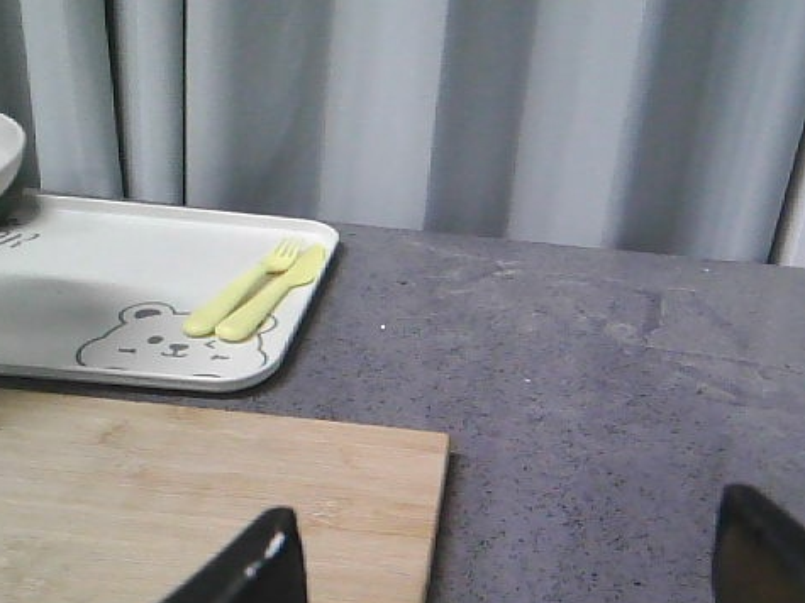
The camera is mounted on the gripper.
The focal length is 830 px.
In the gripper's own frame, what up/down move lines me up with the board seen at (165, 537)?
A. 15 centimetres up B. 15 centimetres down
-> B.
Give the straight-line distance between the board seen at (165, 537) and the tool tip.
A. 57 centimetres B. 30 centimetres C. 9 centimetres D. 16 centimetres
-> B.
